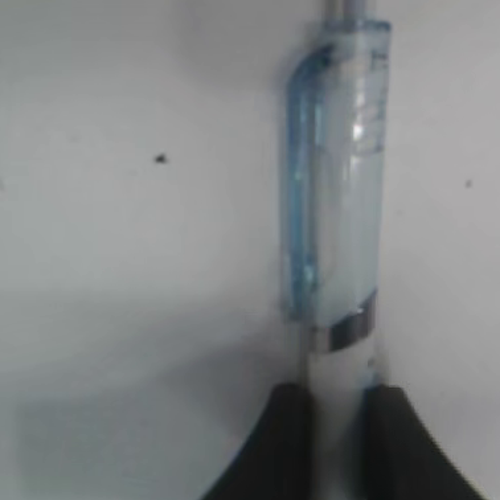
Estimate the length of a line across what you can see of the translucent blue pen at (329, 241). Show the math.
True size ~ 1.5 cm
Opposite edges: (289, 240), (378, 243)
Size in pixels = sqrt((378 - 289)**2 + (243 - 240)**2) = 89 px
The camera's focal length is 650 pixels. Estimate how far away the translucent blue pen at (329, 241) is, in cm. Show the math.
Depth = focal length * true size / size in pixels = 650 * 1.5 / 89 = 11.0 cm
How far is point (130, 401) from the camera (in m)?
0.117
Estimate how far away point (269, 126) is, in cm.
10.6
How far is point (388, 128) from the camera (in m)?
0.108
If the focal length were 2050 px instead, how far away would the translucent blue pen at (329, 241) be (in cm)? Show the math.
Depth = focal length * true size / size in pixels = 2050 * 1.5 / 89 = 34.6 cm
